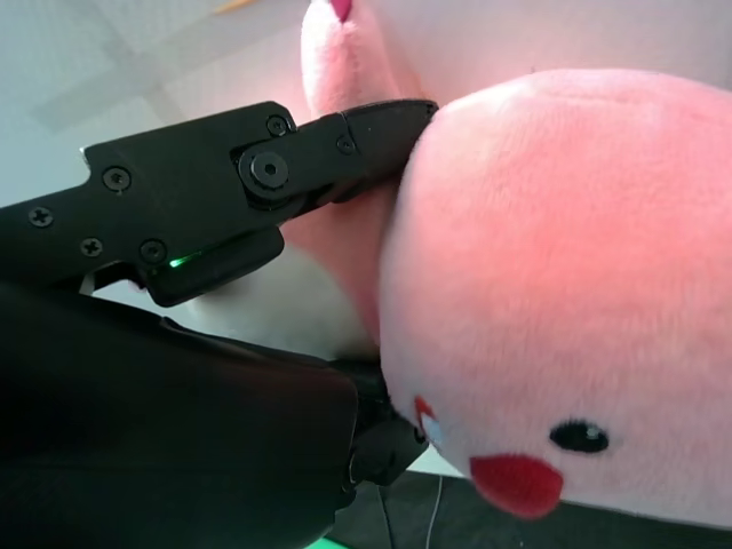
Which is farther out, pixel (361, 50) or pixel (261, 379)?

pixel (361, 50)

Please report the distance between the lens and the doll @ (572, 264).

~7.2 centimeters

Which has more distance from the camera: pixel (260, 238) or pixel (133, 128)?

pixel (133, 128)

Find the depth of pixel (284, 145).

~8.2 centimeters

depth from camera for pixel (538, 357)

~7.4 centimeters

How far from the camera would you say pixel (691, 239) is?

~6.8 centimeters

